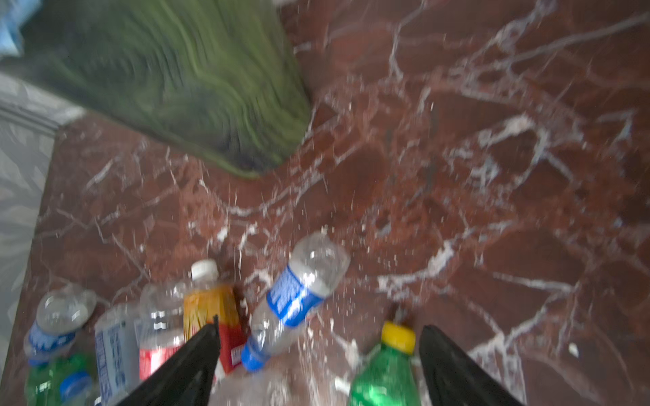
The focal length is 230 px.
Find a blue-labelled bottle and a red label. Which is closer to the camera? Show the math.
Blue-labelled bottle: at (308, 281), depth ≈ 22.7 cm
Red label: at (152, 357), depth ≈ 26.8 cm
Depths: 22.7 < 26.8
Closer to the camera: blue-labelled bottle
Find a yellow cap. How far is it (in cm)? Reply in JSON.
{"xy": [398, 337], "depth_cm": 20.9}
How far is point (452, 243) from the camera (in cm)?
23.8
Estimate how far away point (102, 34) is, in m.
0.136
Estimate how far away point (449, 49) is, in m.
0.285
